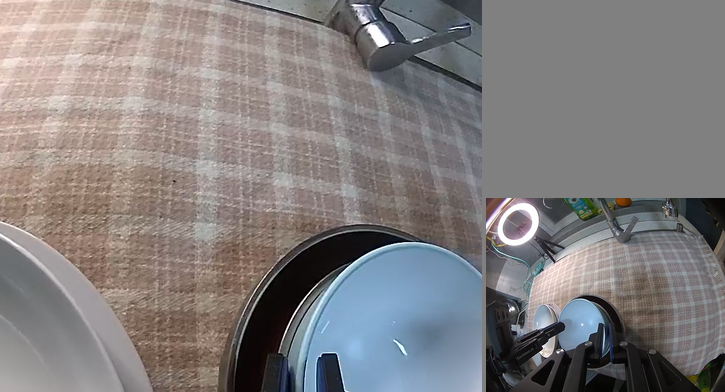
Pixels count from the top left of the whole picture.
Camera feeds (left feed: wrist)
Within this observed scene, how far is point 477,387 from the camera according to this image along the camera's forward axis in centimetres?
13.4

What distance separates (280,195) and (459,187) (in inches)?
7.08

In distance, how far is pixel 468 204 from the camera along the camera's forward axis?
0.973 ft

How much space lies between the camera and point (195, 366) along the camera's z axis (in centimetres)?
18.0

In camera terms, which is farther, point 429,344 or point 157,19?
point 157,19

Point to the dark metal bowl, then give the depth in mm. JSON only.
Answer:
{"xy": [260, 305], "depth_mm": 133}

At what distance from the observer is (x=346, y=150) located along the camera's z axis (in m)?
0.270

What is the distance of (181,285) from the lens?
0.196 metres

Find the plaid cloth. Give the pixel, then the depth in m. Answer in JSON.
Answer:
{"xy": [185, 114], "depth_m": 0.242}

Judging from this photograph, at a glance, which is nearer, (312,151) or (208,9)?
(312,151)

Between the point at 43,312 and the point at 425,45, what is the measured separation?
0.337m

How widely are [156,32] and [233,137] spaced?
112 millimetres

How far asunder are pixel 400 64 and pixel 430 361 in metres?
0.273

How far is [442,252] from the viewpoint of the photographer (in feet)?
0.448

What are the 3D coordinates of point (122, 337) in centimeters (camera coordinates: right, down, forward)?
(-5.2, 5.8, 15.1)

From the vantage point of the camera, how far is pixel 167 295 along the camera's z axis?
191mm

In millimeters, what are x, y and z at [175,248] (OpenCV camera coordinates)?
(-36, 27, 204)

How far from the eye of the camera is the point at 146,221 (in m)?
0.204

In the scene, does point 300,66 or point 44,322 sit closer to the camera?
point 44,322
